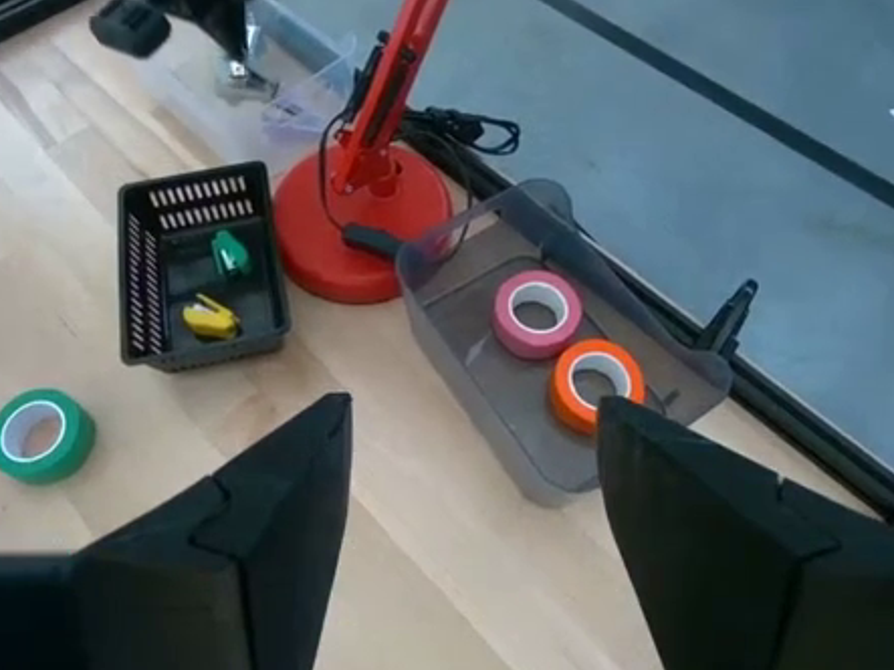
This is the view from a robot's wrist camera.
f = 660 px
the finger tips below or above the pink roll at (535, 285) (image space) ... Below.
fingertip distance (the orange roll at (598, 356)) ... 36.6 cm.
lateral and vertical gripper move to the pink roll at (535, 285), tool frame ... 7.4 cm right, 9.7 cm down.
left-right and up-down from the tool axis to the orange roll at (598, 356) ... 11.3 cm right, 13.4 cm down.
